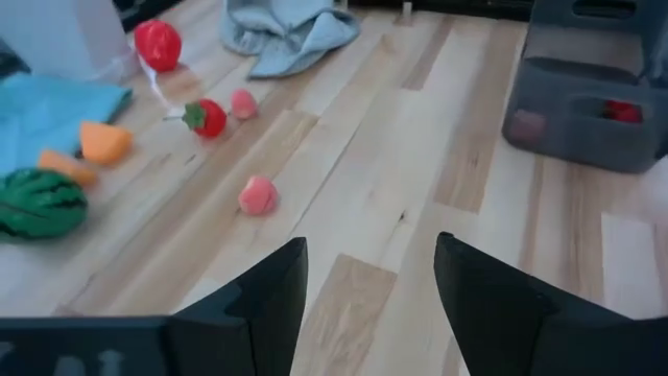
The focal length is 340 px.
Query: Would the strawberry located at [208, 117] mostly fit inside a crop of the image's left half?
Result: yes
Query: Which way, left or right, is the wrong direction to pan the camera to centre the tub located at [588, 110]?
Result: left
Query: Which side of the strawberry located at [208, 117] is its near side to the gripper, right or left, as the camera sees it?
Result: right
